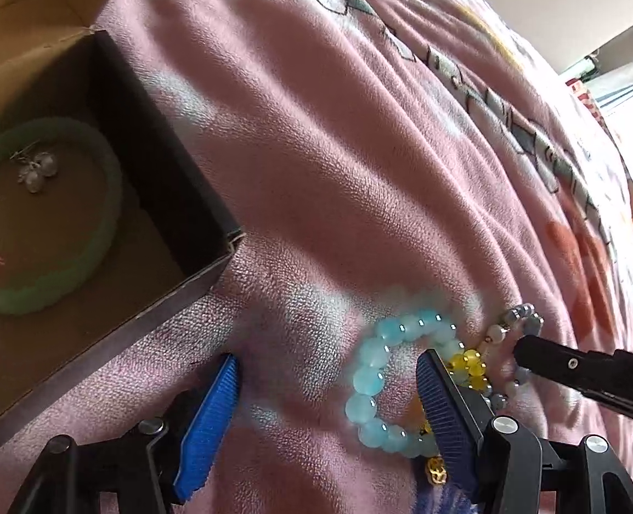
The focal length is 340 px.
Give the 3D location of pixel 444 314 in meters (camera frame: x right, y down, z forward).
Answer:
(0.057, 0.025, 0.141)

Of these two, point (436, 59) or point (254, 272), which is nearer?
point (254, 272)

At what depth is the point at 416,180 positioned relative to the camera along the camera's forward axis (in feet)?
0.464

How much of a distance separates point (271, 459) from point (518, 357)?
0.140m

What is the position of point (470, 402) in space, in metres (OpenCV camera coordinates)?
(0.043, 0.040, 0.081)

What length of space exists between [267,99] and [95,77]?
70 mm

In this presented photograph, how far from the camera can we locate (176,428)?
71 millimetres

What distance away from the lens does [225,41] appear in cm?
13.1

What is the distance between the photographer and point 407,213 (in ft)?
0.442

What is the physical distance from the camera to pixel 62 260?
0.085 metres

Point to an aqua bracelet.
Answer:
(374, 373)

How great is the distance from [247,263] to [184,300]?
1.28 inches

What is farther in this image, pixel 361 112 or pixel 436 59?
pixel 436 59

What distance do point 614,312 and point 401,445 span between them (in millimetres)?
319

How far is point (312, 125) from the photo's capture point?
132 mm

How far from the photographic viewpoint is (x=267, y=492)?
9.0cm

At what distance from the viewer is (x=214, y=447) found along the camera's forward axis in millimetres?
82

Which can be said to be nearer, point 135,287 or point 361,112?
point 135,287
